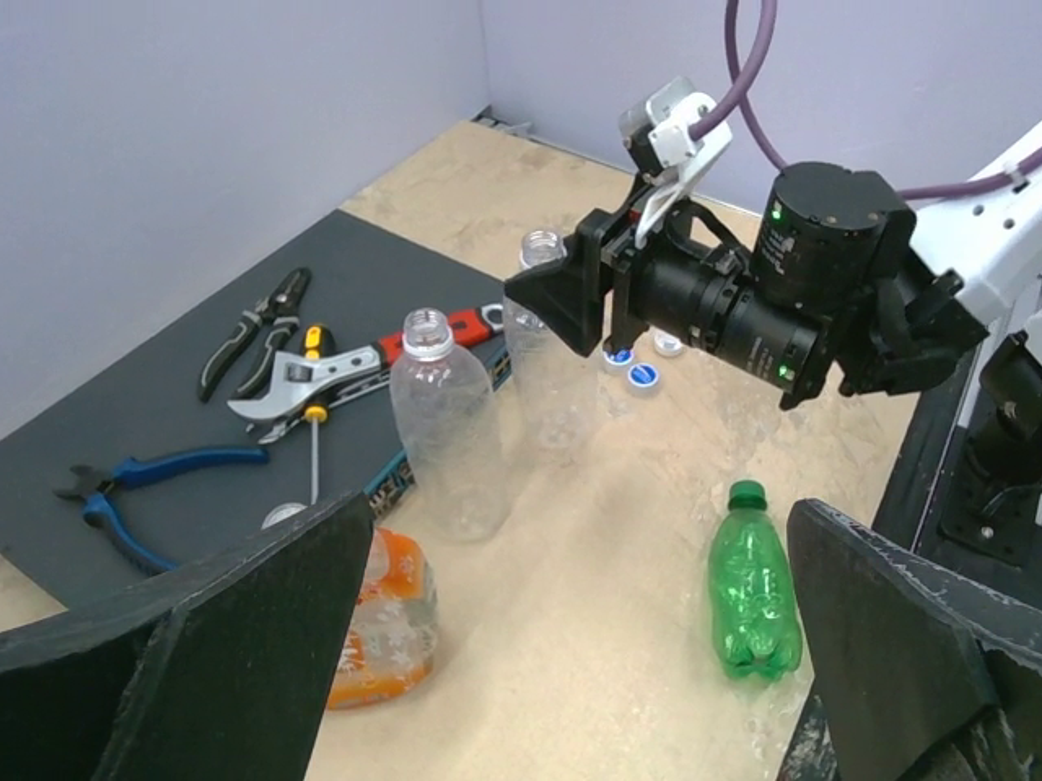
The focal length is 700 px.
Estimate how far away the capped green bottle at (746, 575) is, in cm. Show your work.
Physical span: about 15.4 cm
Endpoints: (732, 485), (764, 679)
Span in pixels = sqrt((764 - 732)^2 + (679 - 485)^2) = 197 px
Depth = focal length * physical span / span in pixels = 700 * 15.4 / 197 = 54.7 cm
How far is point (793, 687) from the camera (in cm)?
50.7
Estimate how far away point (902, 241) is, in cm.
35.1
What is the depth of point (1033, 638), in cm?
7.6
